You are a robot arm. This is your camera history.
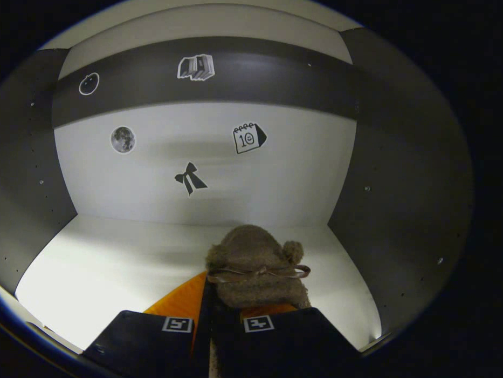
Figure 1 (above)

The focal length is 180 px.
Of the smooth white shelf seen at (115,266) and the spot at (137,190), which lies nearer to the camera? The smooth white shelf seen at (115,266)
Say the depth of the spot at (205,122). ~19.5 centimeters
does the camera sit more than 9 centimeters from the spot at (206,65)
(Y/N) Y
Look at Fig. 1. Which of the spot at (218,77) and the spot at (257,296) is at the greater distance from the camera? The spot at (218,77)
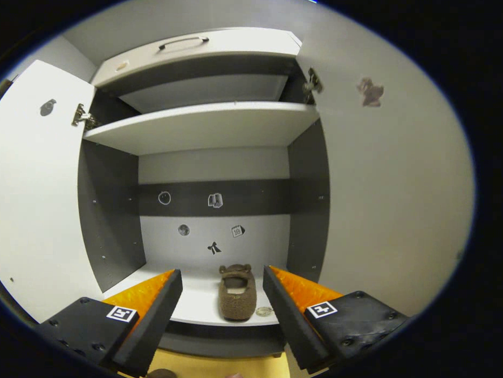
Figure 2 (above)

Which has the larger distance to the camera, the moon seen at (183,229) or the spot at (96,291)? The moon seen at (183,229)
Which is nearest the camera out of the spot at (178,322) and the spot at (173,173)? The spot at (178,322)
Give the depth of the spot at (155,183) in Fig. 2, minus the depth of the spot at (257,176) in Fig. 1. 27.8 centimeters
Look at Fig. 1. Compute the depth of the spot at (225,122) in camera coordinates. ~19.8 centimeters
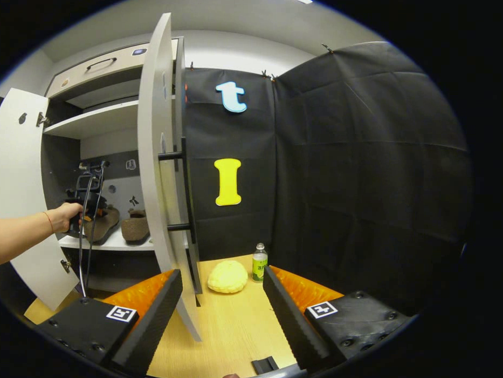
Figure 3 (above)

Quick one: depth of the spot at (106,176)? ~54.6 centimeters
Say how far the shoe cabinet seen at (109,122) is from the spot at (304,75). ~107.4 centimeters
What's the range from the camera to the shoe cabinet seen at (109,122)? ~40.3 centimeters
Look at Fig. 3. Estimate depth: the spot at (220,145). ~103.5 centimeters
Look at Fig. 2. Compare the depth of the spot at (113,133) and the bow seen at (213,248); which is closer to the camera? The spot at (113,133)
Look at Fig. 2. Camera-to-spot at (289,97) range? ~38.3 centimeters
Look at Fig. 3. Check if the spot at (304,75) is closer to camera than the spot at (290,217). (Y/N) Y
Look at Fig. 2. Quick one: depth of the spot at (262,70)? ~31.6 centimeters
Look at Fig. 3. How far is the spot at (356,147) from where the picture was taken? ~67.3 centimeters
